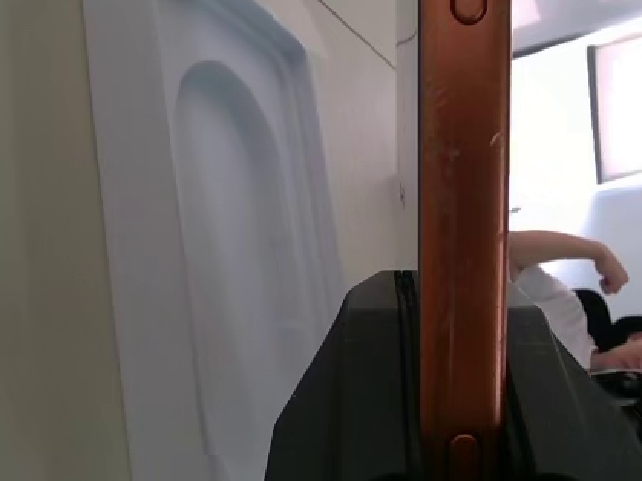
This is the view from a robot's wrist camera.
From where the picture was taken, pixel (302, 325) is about 24.1cm away.
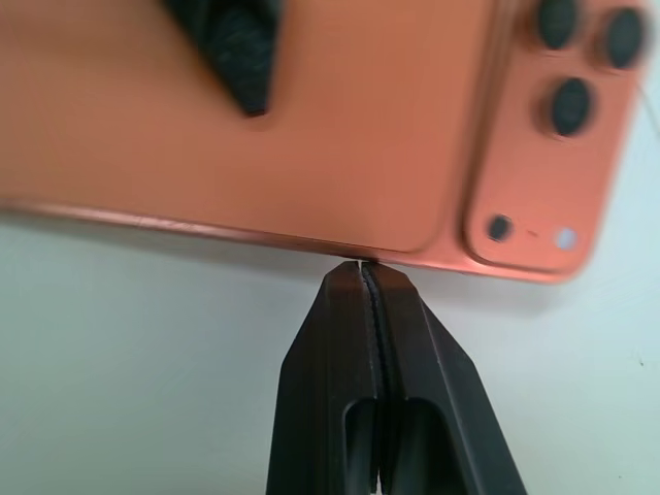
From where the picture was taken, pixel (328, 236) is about 9.4cm away.
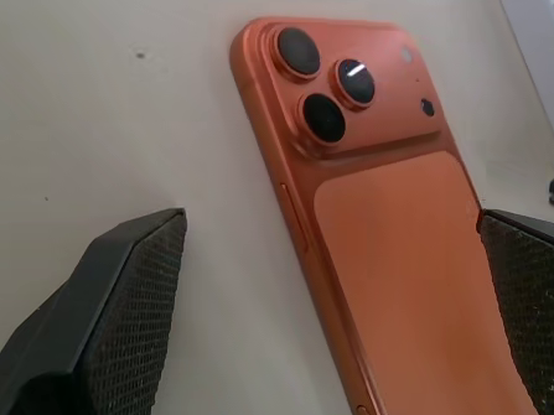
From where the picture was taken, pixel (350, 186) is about 12.6cm away.
